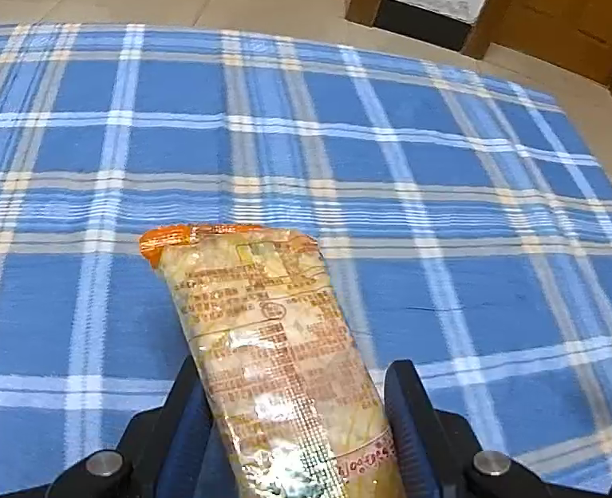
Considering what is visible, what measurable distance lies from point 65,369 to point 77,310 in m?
0.025

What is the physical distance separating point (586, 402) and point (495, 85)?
0.888 feet

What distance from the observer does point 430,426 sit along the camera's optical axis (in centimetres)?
8.8

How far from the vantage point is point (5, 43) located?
0.270 meters

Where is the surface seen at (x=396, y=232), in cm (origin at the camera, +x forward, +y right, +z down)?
(23.7, 4.4, -0.8)

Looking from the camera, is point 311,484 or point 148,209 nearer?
point 311,484

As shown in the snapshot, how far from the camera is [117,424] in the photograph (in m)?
0.153

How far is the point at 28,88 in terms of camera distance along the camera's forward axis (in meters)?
0.247

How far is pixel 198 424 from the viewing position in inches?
3.85

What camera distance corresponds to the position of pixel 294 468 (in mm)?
96

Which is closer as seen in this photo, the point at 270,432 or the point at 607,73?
the point at 270,432

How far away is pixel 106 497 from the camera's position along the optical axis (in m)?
0.066

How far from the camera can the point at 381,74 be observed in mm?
331

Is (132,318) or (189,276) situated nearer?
(189,276)

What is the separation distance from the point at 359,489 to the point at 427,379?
10.2 centimetres

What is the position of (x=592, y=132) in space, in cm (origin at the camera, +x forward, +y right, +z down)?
(160.8, 109.4, -44.4)

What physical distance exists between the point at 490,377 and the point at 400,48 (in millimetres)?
1593

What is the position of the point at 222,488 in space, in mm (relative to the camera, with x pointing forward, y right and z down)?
(148, -28, 80)

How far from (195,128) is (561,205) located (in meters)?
0.229

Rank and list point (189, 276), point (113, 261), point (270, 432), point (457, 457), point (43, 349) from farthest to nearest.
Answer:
point (113, 261)
point (43, 349)
point (189, 276)
point (270, 432)
point (457, 457)

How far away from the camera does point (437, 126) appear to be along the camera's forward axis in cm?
30.5

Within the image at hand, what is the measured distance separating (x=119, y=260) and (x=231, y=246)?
0.084 meters

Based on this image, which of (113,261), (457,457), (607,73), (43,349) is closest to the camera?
(457,457)
